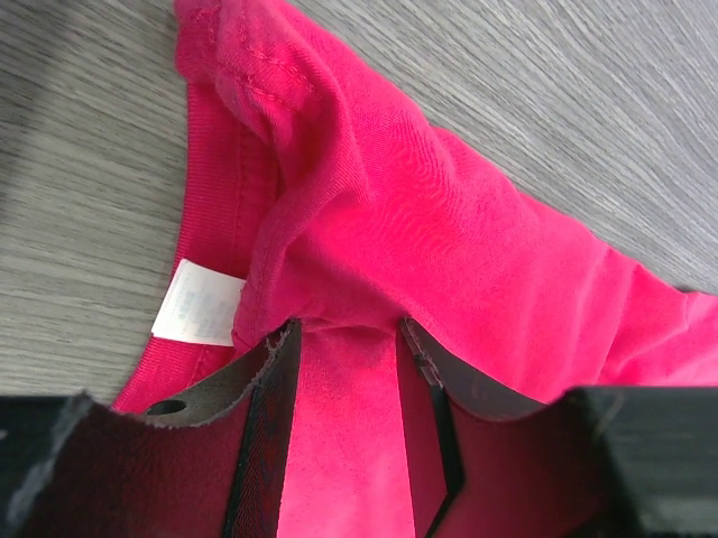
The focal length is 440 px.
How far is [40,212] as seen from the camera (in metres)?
0.11

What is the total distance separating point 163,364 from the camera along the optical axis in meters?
0.14

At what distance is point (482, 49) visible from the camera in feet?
0.51

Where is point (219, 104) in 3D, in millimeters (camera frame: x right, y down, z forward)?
(-39, -47, 123)

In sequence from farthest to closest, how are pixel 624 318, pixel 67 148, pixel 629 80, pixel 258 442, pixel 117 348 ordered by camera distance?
pixel 624 318 → pixel 629 80 → pixel 117 348 → pixel 67 148 → pixel 258 442

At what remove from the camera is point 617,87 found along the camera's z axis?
192 millimetres

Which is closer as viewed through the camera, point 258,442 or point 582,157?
point 258,442

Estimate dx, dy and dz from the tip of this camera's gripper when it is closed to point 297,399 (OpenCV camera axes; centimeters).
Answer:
(-1.9, 2.9, 1.2)

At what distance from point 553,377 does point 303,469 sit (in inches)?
5.09

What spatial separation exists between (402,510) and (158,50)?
0.663 feet

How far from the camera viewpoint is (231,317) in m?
0.14

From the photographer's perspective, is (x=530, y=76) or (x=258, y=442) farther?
(x=530, y=76)

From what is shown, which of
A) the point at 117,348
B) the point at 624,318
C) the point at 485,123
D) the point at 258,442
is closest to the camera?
the point at 258,442

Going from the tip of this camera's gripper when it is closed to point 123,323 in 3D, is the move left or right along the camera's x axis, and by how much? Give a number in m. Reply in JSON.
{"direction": "left", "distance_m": 0.065}

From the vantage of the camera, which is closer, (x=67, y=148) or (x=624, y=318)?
(x=67, y=148)

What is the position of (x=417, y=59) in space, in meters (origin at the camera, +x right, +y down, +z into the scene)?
(0.019, -0.070, 0.144)

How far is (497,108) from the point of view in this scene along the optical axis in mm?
165

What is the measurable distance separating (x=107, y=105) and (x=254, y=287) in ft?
0.20

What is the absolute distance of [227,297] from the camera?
13.8 cm

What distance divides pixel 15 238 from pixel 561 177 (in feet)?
0.65

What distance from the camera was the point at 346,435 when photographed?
17.4 centimetres

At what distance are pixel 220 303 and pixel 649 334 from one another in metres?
0.24

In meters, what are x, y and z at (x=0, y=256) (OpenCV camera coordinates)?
(-0.089, -0.004, 0.108)

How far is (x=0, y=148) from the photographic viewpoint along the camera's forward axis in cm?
10.2

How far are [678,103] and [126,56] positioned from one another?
243 millimetres

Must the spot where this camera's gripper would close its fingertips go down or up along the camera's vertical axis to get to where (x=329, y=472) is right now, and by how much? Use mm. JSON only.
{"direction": "down", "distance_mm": 62}

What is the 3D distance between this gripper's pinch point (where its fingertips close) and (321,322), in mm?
12
